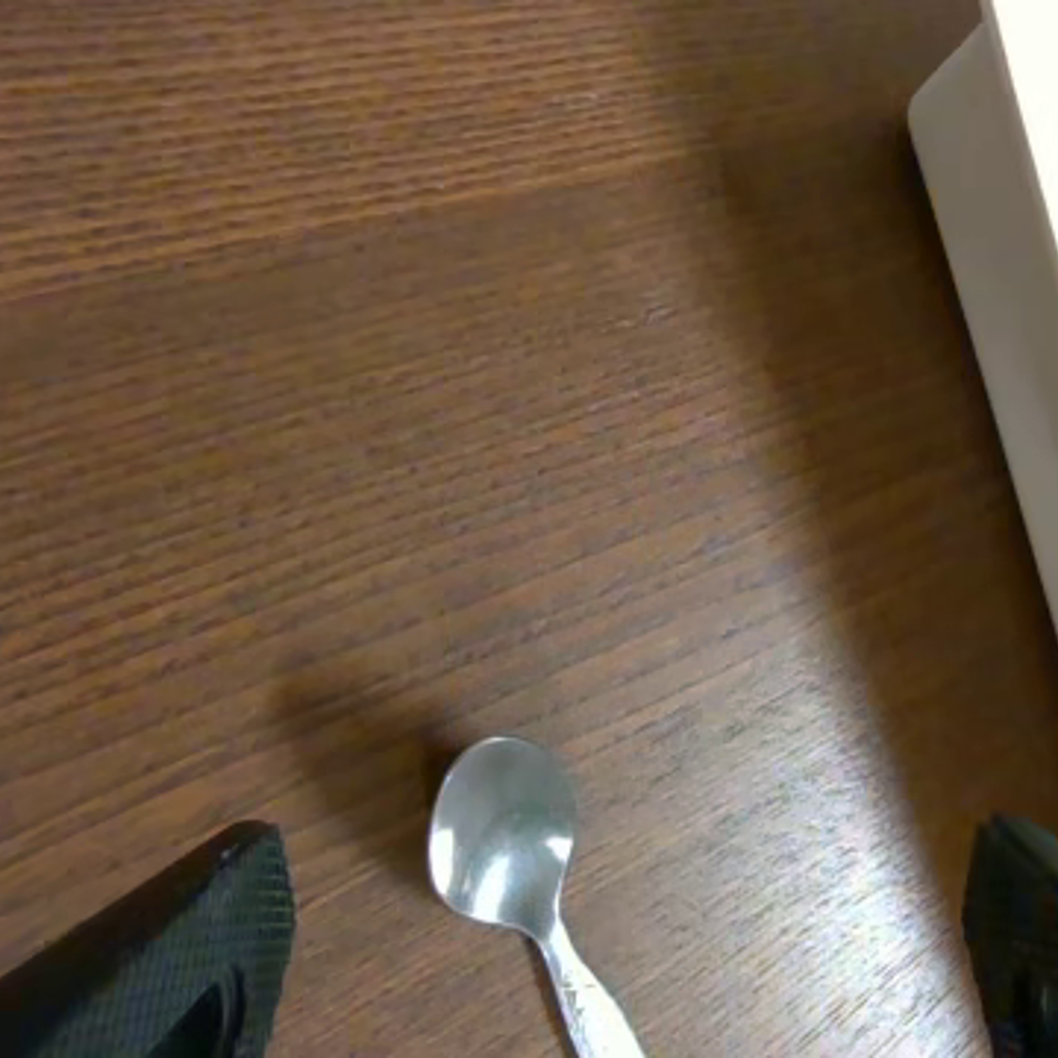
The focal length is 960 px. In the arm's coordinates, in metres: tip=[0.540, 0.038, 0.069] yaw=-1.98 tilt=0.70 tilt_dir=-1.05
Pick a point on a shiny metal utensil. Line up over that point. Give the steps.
Shiny metal utensil: at (504, 812)
Going straight down, the gripper lands at: (425, 760)
Error right in the image ≈ 0.014 m
Error up in the image ≈ -0.009 m
Image right, in the arm's axes = (cos(yaw), sin(yaw)) = (cos(-1.98), sin(-1.98)) = (-0.398, -0.917)
Image up, in the arm's axes = (-sin(yaw), cos(yaw)) = (0.917, -0.398)
Move = error right × image right + error up × image up = 0.014 × (-0.398, -0.917) + (-0.009) × (0.917, -0.398) = (-0.014, -0.009) m
Goal = tip + move = (0.540, 0.038) + (-0.014, -0.009) = (0.526, 0.029) m
Distance to move = √((-0.014)² + (-0.009)²) = 0.017 m
Already lined up (within 0.02 m)? 0.017 < 0.02, so yes
